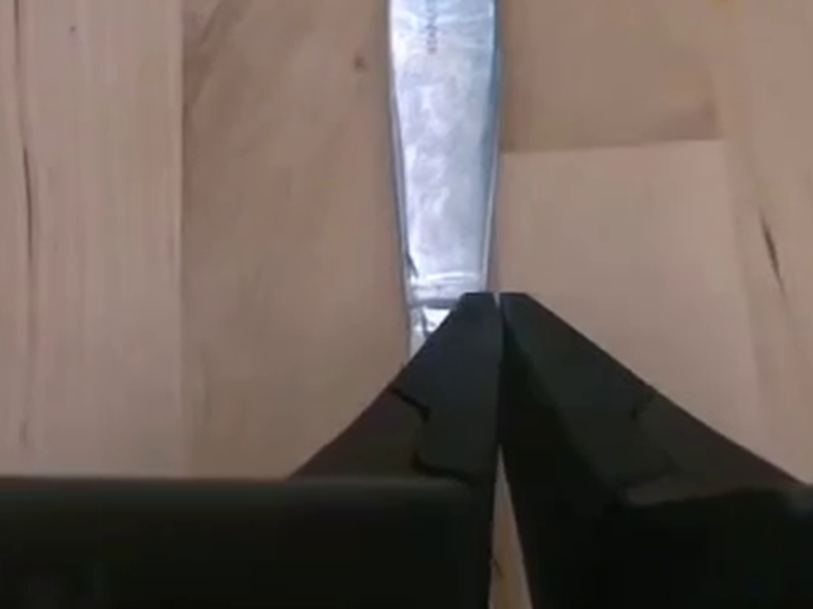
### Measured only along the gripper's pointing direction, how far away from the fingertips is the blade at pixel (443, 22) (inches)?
1.5 inches along the approach axis.

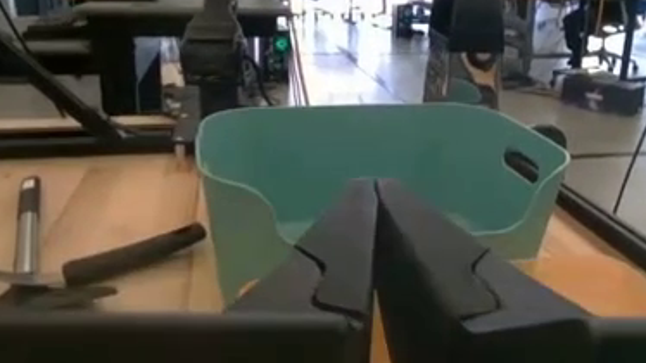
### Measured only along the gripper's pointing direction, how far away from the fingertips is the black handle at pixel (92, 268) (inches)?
10.9 inches along the approach axis.

